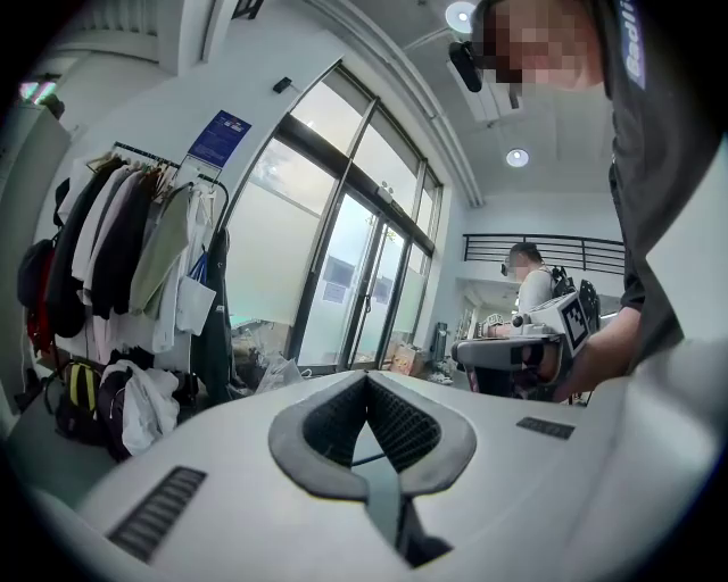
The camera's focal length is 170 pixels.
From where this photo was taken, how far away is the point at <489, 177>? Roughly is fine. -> 366 centimetres
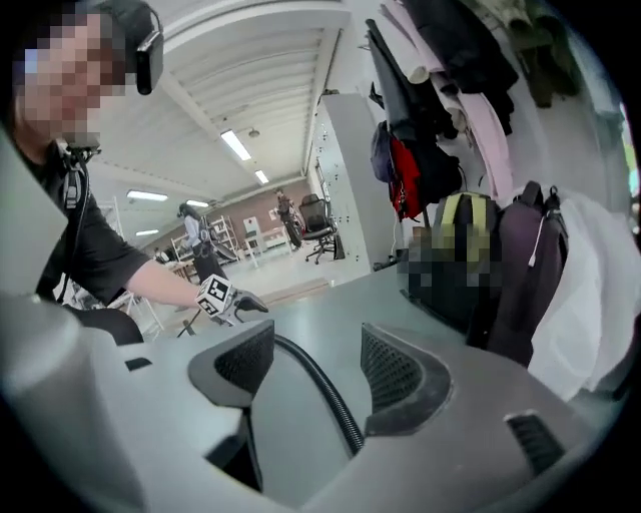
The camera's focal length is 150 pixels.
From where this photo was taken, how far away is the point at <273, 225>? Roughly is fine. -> 493 centimetres
